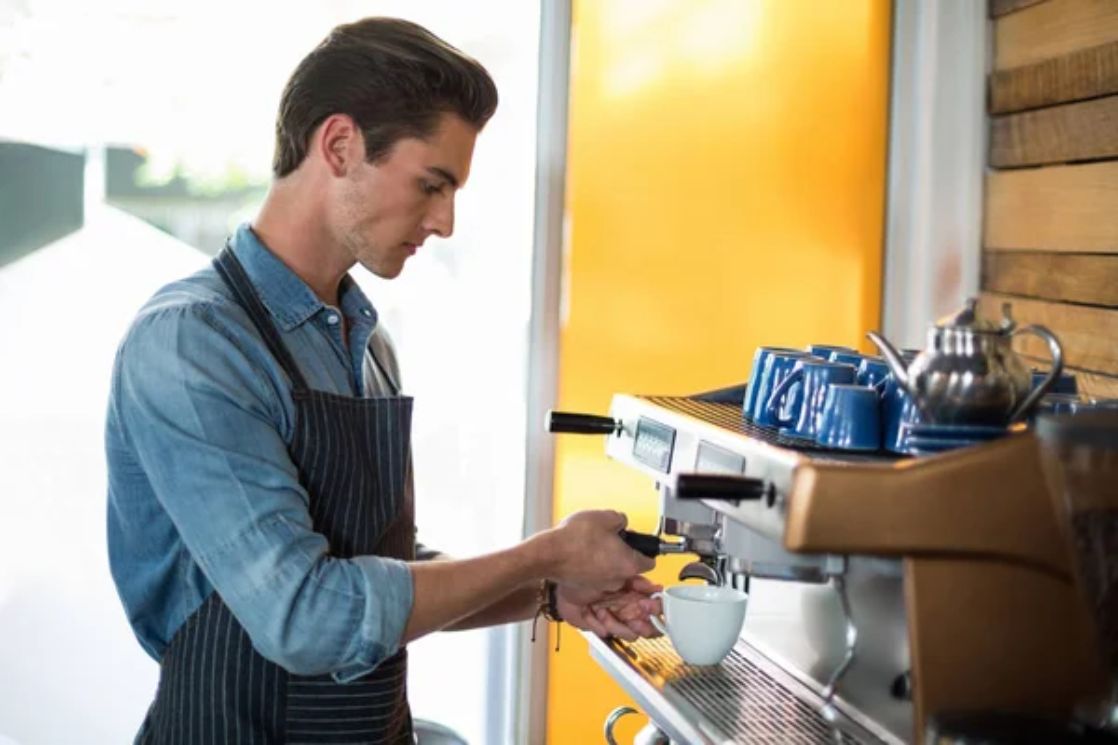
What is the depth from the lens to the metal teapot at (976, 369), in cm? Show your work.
Edge pixels: (868, 339), (1058, 339)
Actual span parallel to the image plane ≈ 18.2 cm
Span in pixels = 1058 - 868 = 190 px
Focal length ≈ 1390 px
Depth = focal length · actual span / span in pixels = 1390 · 18.2 / 190 = 133.1 cm
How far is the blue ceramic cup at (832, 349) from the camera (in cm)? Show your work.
Edge pixels: (809, 352), (859, 352)
Actual span parallel to the image plane ≈ 6.8 cm
Span in pixels = 859 - 809 = 50 px
Depth = focal length · actual span / span in pixels = 1390 · 6.8 / 50 = 189.0 cm
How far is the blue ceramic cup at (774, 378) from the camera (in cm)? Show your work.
Edge pixels: (807, 352), (747, 417)
Actual span parallel to the image plane ≈ 10.6 cm
Span in pixels = √((807 - 747)² + (417 - 352)²) = 88 px
Depth = focal length · actual span / span in pixels = 1390 · 10.6 / 88 = 167.4 cm
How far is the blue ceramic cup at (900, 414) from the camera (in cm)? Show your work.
Edge pixels: (893, 375), (896, 453)
Actual span parallel to the image plane ≈ 8.4 cm
Span in pixels = √((896 - 893)² + (453 - 375)²) = 78 px
Depth = focal length · actual span / span in pixels = 1390 · 8.4 / 78 = 149.7 cm
